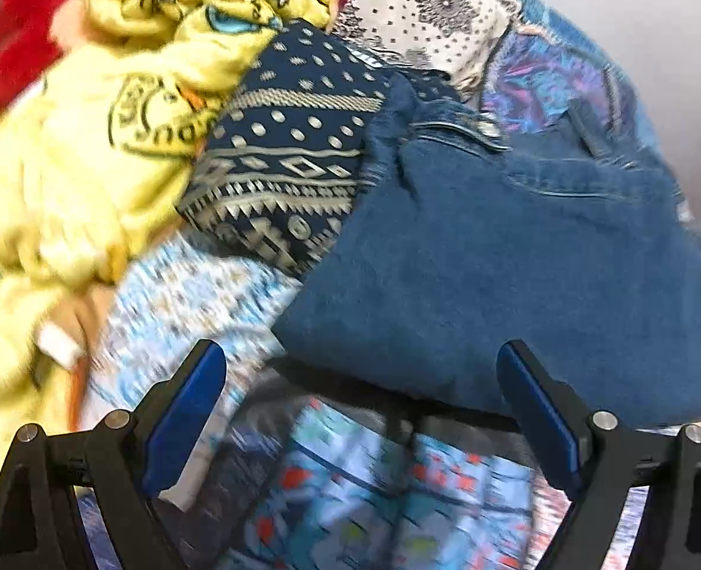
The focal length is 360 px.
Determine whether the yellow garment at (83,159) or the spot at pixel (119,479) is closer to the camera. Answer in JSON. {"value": "spot at pixel (119,479)"}
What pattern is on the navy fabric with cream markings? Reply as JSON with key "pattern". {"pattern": "dots, diamonds and zigzag bands"}
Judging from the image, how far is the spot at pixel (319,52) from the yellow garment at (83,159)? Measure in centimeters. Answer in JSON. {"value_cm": 20}
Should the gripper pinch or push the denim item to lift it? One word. Pinch
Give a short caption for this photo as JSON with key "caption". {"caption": "A robot gripper over a pile of assorted clothes and fabrics"}
